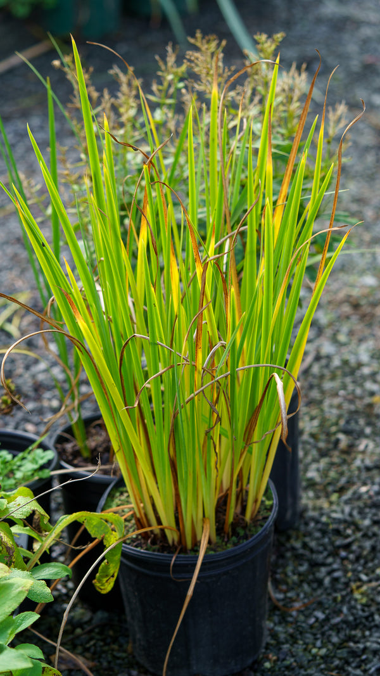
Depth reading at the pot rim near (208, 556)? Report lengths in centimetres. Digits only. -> 108
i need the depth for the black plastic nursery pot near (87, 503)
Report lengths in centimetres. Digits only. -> 129
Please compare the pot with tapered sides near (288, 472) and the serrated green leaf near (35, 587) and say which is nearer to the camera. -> serrated green leaf
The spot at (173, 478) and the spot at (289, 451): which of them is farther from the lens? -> spot at (289, 451)
